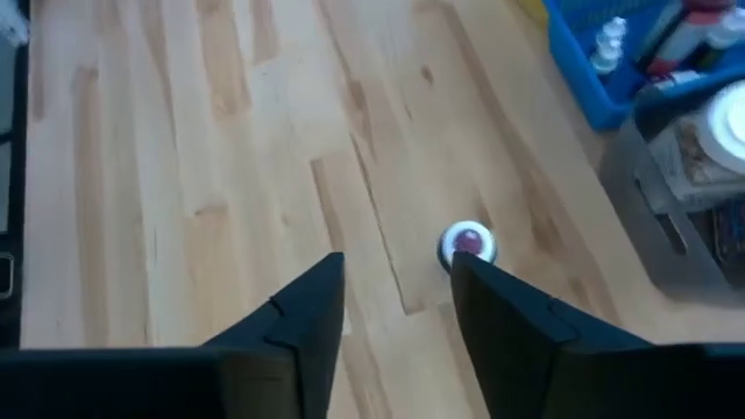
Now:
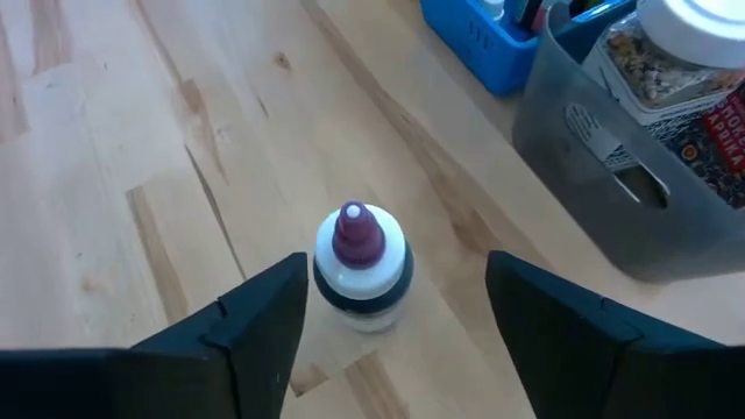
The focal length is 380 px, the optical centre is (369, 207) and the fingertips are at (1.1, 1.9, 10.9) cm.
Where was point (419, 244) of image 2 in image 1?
[503, 234]
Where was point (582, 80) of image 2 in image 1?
[645, 156]
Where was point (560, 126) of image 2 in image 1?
[629, 176]
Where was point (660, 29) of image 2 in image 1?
[707, 140]
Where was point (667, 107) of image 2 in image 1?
[706, 187]
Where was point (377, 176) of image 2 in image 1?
[484, 178]
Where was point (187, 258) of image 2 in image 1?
[347, 214]
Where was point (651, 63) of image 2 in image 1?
[700, 156]
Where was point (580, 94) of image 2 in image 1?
[642, 165]
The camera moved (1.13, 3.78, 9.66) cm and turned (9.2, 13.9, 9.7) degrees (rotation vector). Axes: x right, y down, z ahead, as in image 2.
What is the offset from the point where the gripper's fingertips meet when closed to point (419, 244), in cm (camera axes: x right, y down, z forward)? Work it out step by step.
Match in image 1: (503, 234)
Lens distortion: small
Without the rotation = (503, 234) rotated by (-9.2, -13.9, -9.7) degrees = (415, 279)
Shift in y = 279 − 244 = 35 px
Pixels from centre = 279 − 207 = 72 px
Depth = (focal length × move down − pixels from centre × move ahead) / shift = (380 × 3.78 − 72 × 9.66) / 35 = (1436.4 − 695.52) / 35 = 740.88 / 35 = 21.2 cm
Right of the camera = (x − centre x) × depth / focal length = (419 − 369) × 21.2 / 380 = 2.8 cm
Down from the camera = (y − centre y) × depth / focal length = (244 − 207) × 21.2 / 380 = 2.1 cm
Offset = (right, down, depth) − fingertips = (2.8, 2.1, 21.2) − (1.1, 1.9, 10.9) = (1.7, 0.2, 10.3) cm
Between the fingers? no
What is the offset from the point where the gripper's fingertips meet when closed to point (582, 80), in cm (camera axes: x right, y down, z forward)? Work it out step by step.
Match in image 1: (645, 156)
Lens distortion: small
Without the rotation = (645, 156) rotated by (-9.2, -13.9, -9.7) degrees = (515, 188)
Shift in y = 188 − 80 = 108 px
Pixels from centre = 188 − 207 = -19 px
Depth = (focal length × move down − pixels from centre × move ahead) / shift = (380 × 3.78 − (-19) × 9.66) / 108 = (1436.4 − (-183.54)) / 108 = 1619.94 / 108 = 15.0 cm
Right of the camera = (x − centre x) × depth / focal length = (582 − 369) × 15.0 / 380 = 8.4 cm
Down from the camera = (y − centre y) × depth / focal length = (80 − 207) × 15.0 / 380 = -5.0 cm
Offset = (right, down, depth) − fingertips = (8.4, -5.0, 15.0) − (1.1, 1.9, 10.9) = (7.3, -6.9, 4.1) cm
Between the fingers? no
